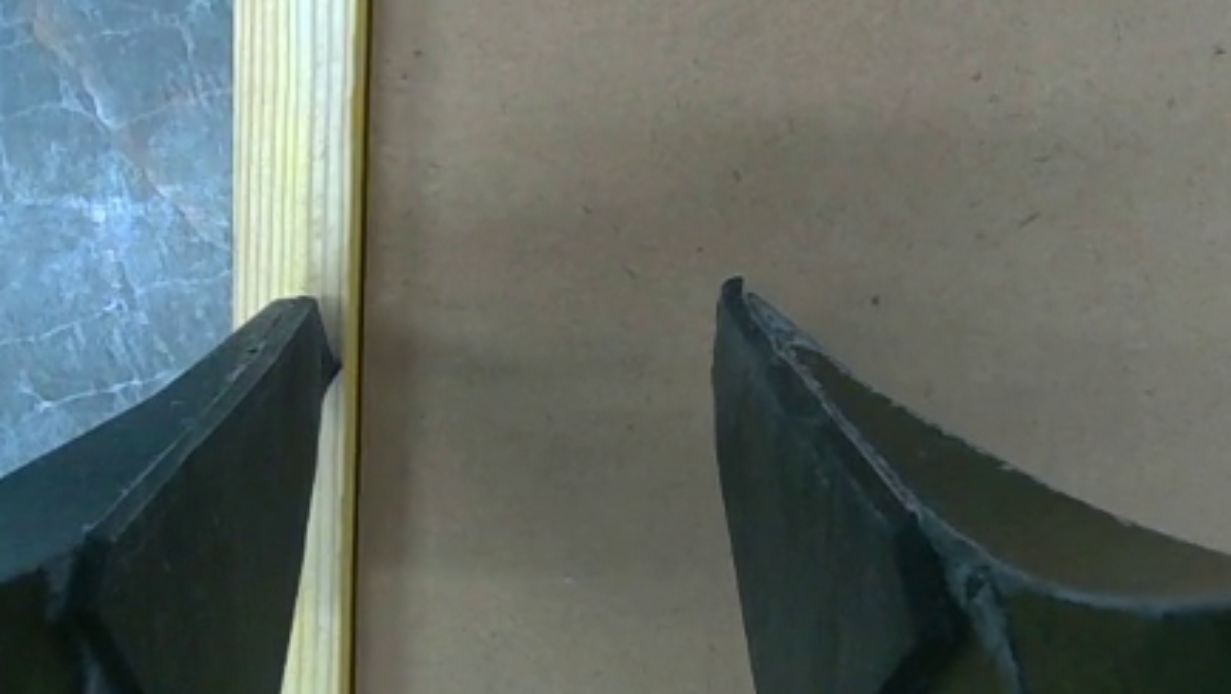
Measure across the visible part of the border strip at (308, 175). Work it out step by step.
Actual span ≈ 1.6 cm
Opposite edges: (233, 175), (361, 176)
Apparent span = √((361 − 233)² + (176 − 175)²) = 128 px
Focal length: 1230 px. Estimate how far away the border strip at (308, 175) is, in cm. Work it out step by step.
Distance from the camera = focal length × actual span ÷ apparent span = 1230 × 1.6 ÷ 128 = 15.4 cm
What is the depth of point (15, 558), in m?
0.071
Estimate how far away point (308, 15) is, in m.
0.147
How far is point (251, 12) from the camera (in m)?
0.147
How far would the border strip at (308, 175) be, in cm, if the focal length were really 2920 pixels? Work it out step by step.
Distance from the camera = focal length × actual span ÷ apparent span = 2920 × 1.6 ÷ 128 = 36.5 cm
